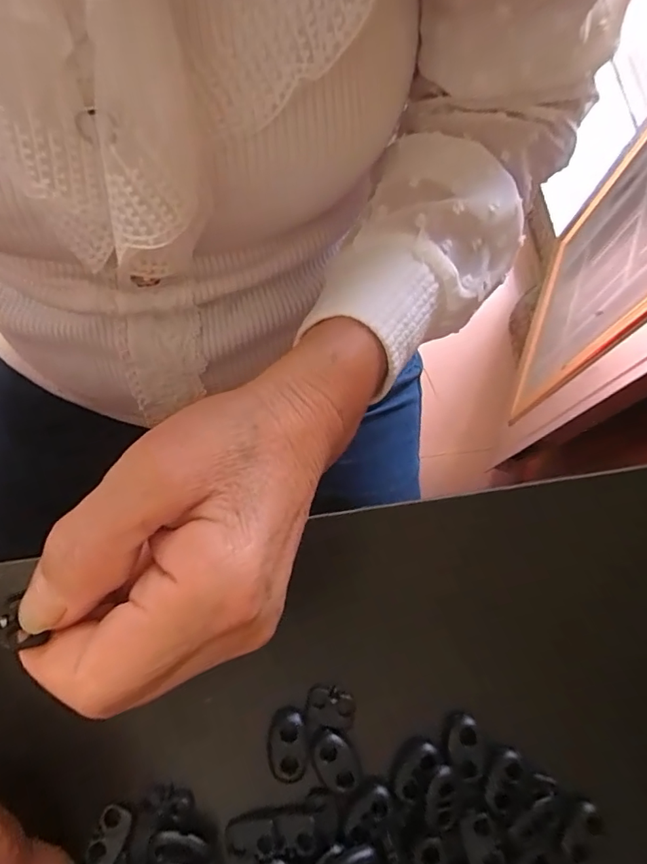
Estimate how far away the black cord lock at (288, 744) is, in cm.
18.2
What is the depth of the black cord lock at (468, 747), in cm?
18.3
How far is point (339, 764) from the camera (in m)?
0.178
